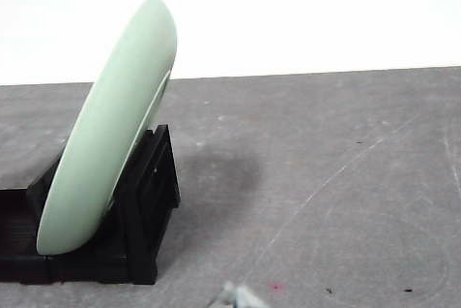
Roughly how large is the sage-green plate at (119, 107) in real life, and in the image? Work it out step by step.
Actual size ≈ 17.4 cm
Edges: (48, 254), (166, 9)
Apparent size = √((166 − 48)² + (254 − 9)²) = 272 px
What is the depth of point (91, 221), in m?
0.272
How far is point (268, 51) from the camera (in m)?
0.713
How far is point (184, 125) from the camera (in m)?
0.577
